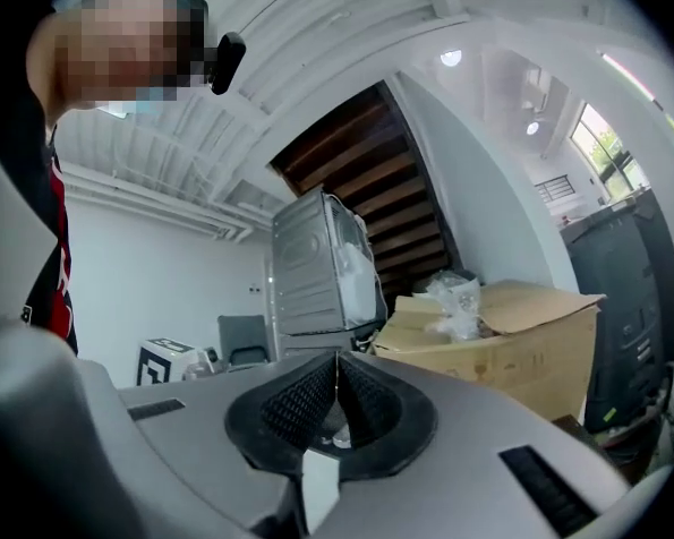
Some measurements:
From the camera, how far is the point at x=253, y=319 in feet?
Approx. 6.9 feet
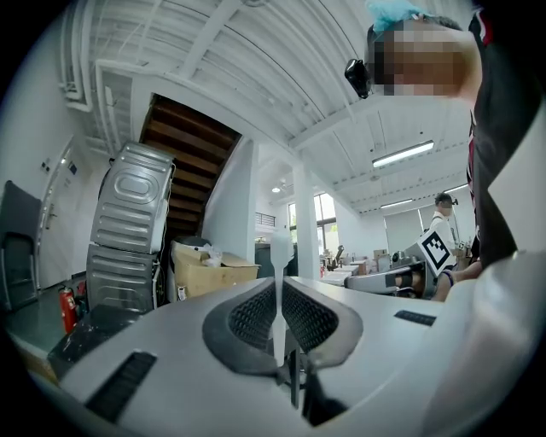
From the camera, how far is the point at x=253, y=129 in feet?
Approx. 4.8 feet
